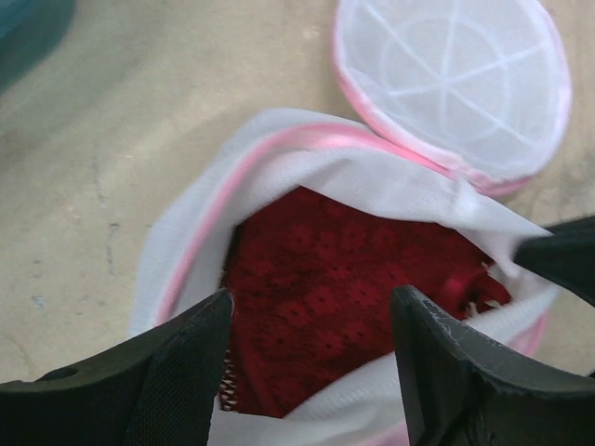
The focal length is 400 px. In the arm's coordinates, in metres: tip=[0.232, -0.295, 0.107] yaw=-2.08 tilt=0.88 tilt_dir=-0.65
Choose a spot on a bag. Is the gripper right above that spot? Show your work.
Bag: at (297, 148)
Where the gripper would land: (305, 281)
Error right in the image ≈ -0.007 m
Error up in the image ≈ 0.059 m
Image right, in the arm's axes = (cos(yaw), sin(yaw)) = (cos(-2.08), sin(-2.08)) = (-0.487, -0.873)
Image up, in the arm's axes = (-sin(yaw), cos(yaw)) = (0.873, -0.487)
Move = error right × image right + error up × image up = -0.007 × (-0.487, -0.873) + 0.059 × (0.873, -0.487) = (0.055, -0.023) m
Goal = tip + move = (0.232, -0.295) + (0.055, -0.023) = (0.287, -0.318) m
Distance to move = √(0.055² + (-0.023)²) = 0.060 m
Lined up (within 0.02 m)? 0.060 ≥ 0.02, so no
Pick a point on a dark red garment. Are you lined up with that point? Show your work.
Dark red garment: at (322, 257)
Where the gripper would land: (305, 281)
Error right in the image ≈ 0.008 m
Error up in the image ≈ 0.012 m
Image right, in the arm's axes = (cos(yaw), sin(yaw)) = (cos(-2.08), sin(-2.08)) = (-0.487, -0.873)
Image up, in the arm's axes = (-sin(yaw), cos(yaw)) = (0.873, -0.487)
Move = error right × image right + error up × image up = 0.008 × (-0.487, -0.873) + 0.012 × (0.873, -0.487) = (0.007, -0.013) m
Goal = tip + move = (0.232, -0.295) + (0.007, -0.013) = (0.239, -0.308) m
Distance to move = √(0.007² + (-0.013)²) = 0.015 m
Lined up (within 0.02 m)? 0.015 < 0.02, so yes
